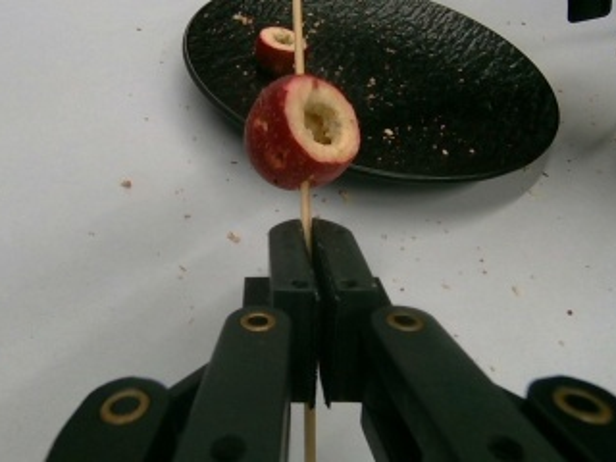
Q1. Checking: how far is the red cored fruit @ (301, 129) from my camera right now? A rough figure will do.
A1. approximately 86 mm

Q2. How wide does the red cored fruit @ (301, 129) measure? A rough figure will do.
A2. approximately 25 mm

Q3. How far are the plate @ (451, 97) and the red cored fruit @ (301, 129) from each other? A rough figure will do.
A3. approximately 194 mm

